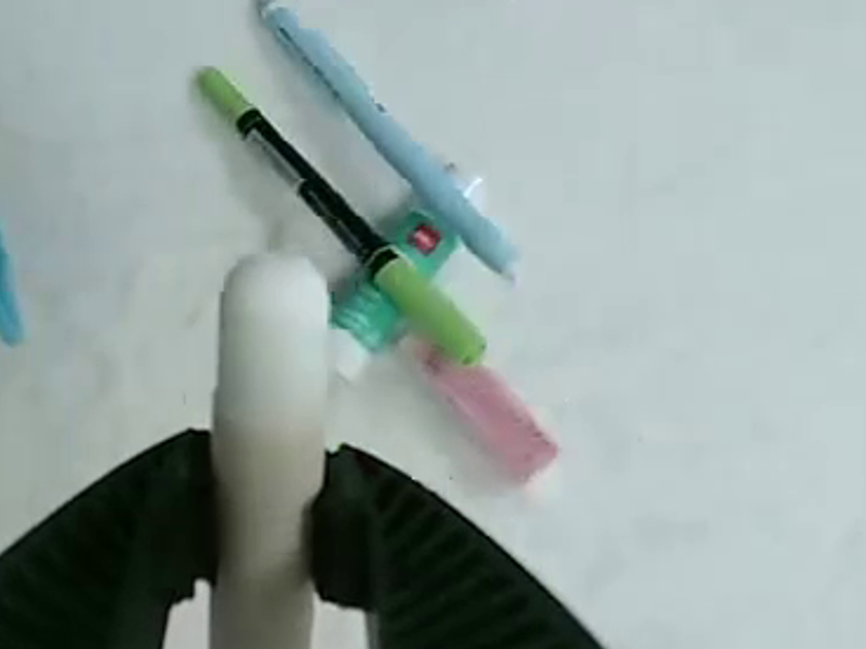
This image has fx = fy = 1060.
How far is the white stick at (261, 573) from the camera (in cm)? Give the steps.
Real size ≈ 1.2 cm
Edges: (217, 572), (309, 575)
Size in pixels = sqrt((309 - 217)^2 + (575 - 572)^2) = 92 px
Distance = focal length * real size / size in pixels = 1060 * 1.2 / 92 = 13.8 cm
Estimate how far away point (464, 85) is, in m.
0.378
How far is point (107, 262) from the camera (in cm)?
35.9
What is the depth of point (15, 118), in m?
0.374
